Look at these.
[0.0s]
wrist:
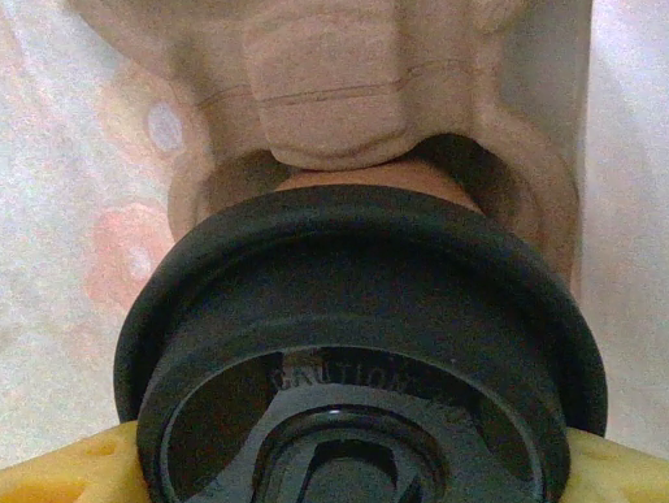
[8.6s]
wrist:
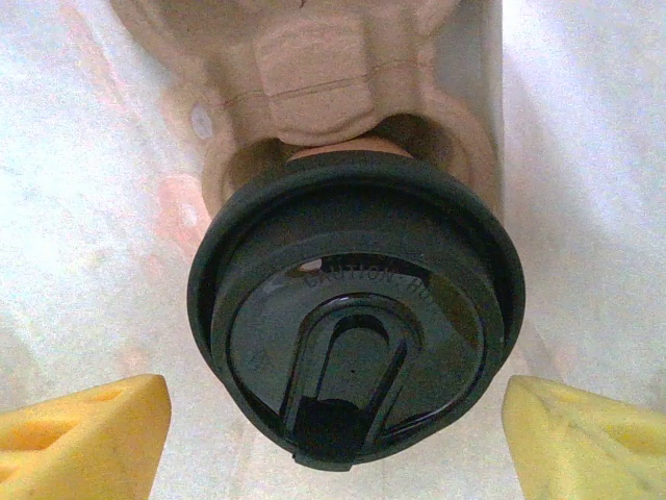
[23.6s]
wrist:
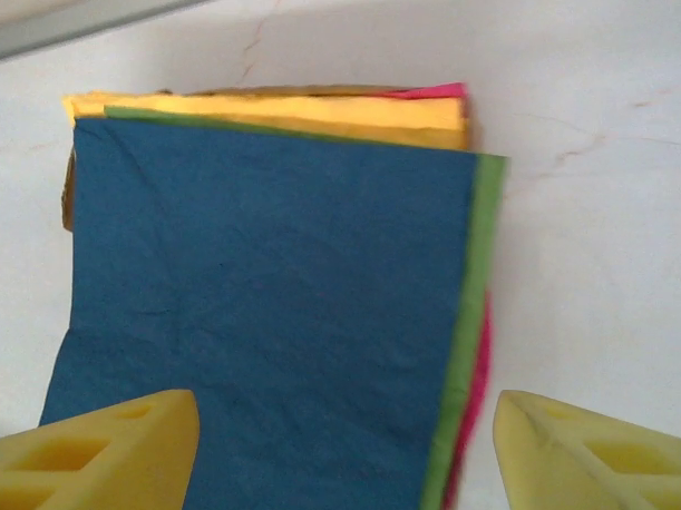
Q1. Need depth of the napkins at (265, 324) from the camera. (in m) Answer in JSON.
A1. {"result_m": 0.191}

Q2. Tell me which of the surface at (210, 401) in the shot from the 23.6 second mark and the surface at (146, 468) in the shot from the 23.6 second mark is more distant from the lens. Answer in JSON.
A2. {"result": "surface at (210, 401) in the shot from the 23.6 second mark"}

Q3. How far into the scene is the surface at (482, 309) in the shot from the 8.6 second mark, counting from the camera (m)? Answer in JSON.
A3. {"result_m": 0.089}

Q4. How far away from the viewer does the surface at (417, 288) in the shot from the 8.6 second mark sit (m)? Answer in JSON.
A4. {"result_m": 0.086}

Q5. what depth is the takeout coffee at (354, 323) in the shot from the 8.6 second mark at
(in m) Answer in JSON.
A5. {"result_m": 0.090}

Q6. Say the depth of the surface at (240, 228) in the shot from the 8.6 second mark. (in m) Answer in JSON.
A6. {"result_m": 0.093}

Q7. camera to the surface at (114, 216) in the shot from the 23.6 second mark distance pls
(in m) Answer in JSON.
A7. {"result_m": 0.219}

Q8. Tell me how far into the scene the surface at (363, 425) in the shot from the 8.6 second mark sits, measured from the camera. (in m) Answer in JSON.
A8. {"result_m": 0.104}

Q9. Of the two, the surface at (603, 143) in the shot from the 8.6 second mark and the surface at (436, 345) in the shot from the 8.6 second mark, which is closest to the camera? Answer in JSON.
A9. {"result": "surface at (436, 345) in the shot from the 8.6 second mark"}

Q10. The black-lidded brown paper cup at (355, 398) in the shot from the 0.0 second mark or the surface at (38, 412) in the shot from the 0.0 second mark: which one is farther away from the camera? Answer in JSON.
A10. {"result": "surface at (38, 412) in the shot from the 0.0 second mark"}

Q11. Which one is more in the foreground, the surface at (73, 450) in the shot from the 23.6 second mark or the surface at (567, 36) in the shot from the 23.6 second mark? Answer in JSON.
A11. {"result": "surface at (73, 450) in the shot from the 23.6 second mark"}

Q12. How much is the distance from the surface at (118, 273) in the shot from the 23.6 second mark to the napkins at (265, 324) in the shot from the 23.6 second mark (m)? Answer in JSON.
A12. {"result_m": 0.087}

